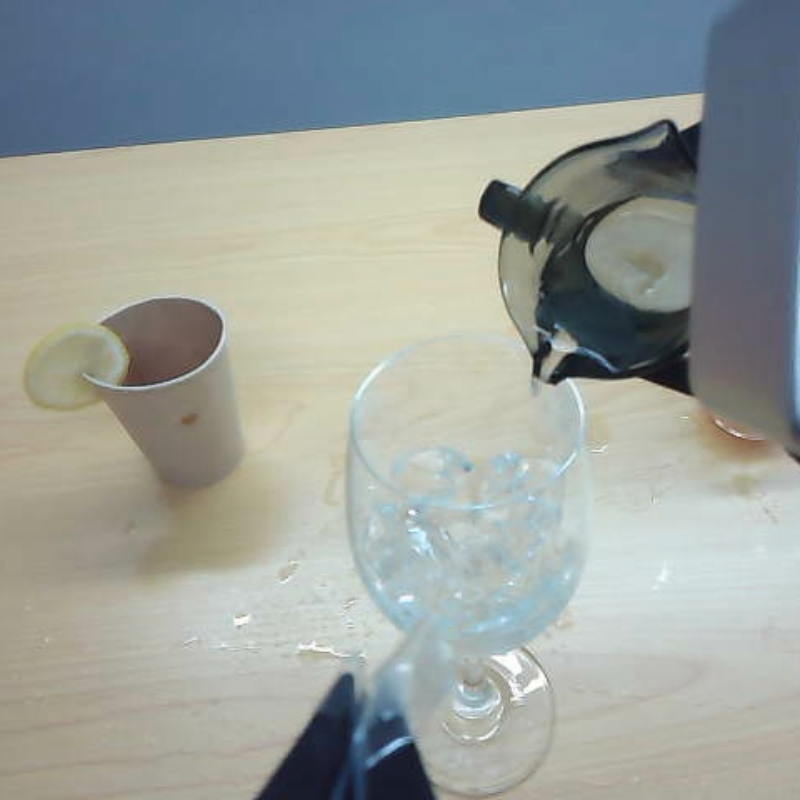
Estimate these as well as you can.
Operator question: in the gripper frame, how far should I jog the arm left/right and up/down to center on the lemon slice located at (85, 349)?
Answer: The sideways and vertical offset from the gripper's axis to the lemon slice located at (85, 349) is 16.8 cm to the left and 8.2 cm down.
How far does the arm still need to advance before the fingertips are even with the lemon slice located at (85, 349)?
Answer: About 27.9 cm, forward only.
